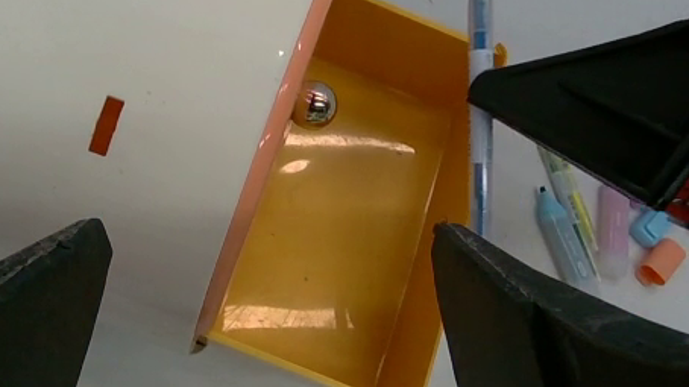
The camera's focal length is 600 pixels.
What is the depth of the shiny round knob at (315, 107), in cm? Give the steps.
Actual size: about 2.1 cm
Opposite edges: (309, 126), (323, 83)
Apparent size = sqrt((323 - 309)^2 + (126 - 83)^2) = 45 px
Distance = focal length * actual size / apparent size = 600 * 2.1 / 45 = 28.0 cm
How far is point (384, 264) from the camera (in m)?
0.372
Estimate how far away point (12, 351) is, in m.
0.102
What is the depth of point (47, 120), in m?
0.222
